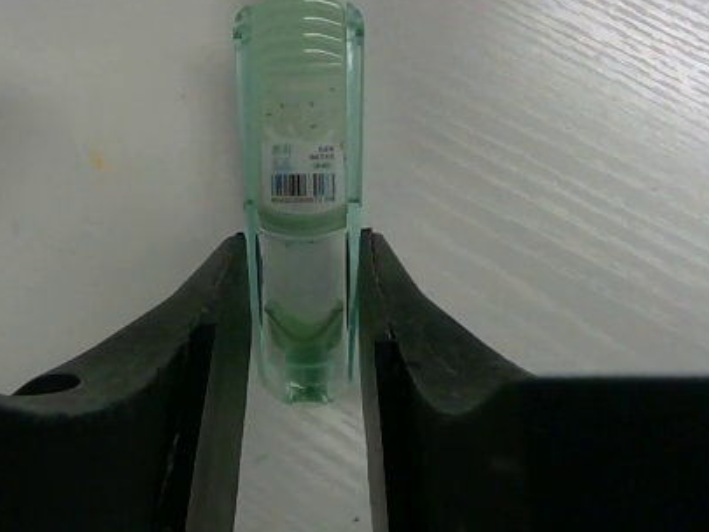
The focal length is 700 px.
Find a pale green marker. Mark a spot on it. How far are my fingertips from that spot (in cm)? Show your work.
Where the fingertips would meet: at (306, 252), depth ≈ 14.9 cm
Pale green marker: at (298, 42), depth ≈ 13.9 cm
Forward = object depth - fingertip depth = 13.9 - 14.9 = -1.0 cm
Right of the fingertips ≈ -0.1 cm
Down from the fingertips ≈ -4.3 cm
Distance = √(forward² + right² + down²) = √((-1.0)² + (-0.1)² + (-4.3)²) = 4.4 cm
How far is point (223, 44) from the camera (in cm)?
18.4
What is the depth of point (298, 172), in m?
0.14
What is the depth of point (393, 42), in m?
0.18
